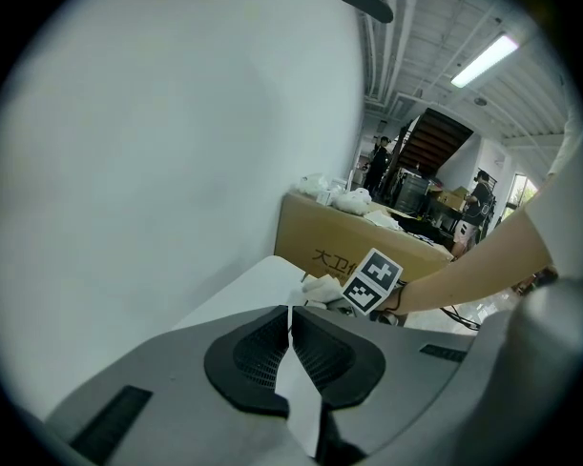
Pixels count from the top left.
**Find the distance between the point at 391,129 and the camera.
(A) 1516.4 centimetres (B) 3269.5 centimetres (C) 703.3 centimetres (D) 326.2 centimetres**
D

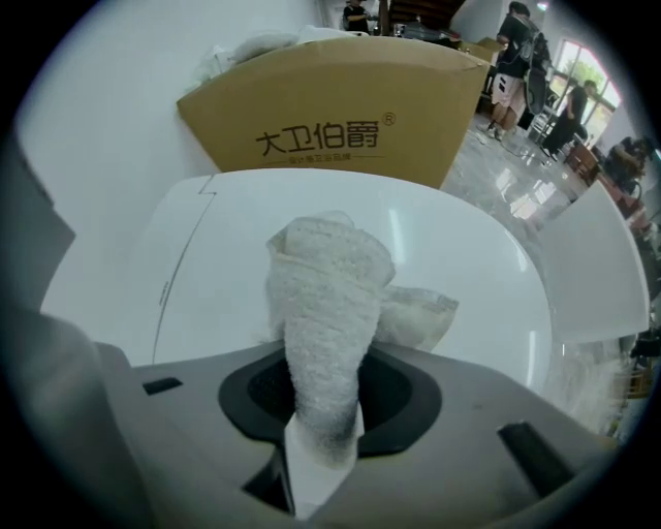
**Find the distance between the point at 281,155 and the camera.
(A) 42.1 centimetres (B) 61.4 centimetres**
A

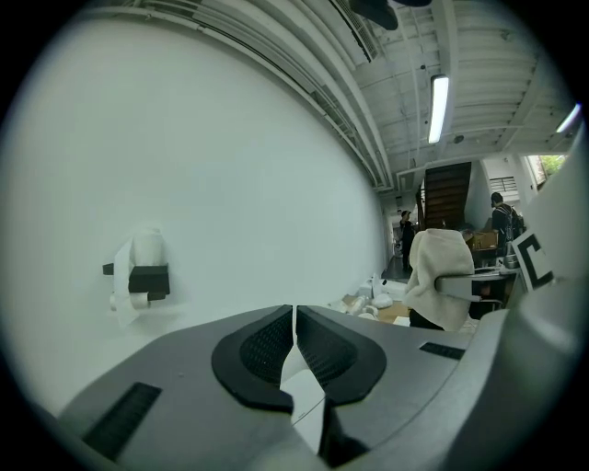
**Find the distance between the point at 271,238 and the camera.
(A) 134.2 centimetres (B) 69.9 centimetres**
B

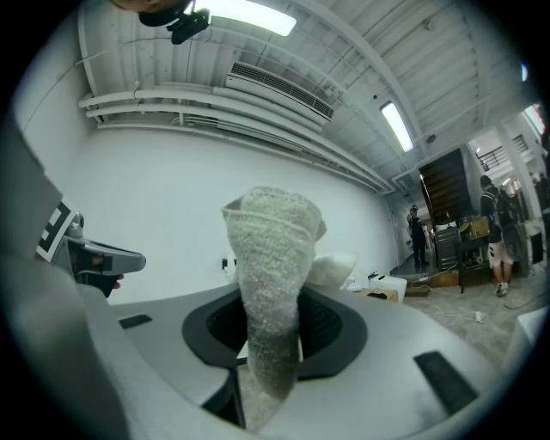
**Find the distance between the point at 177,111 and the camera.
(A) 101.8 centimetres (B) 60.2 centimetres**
A

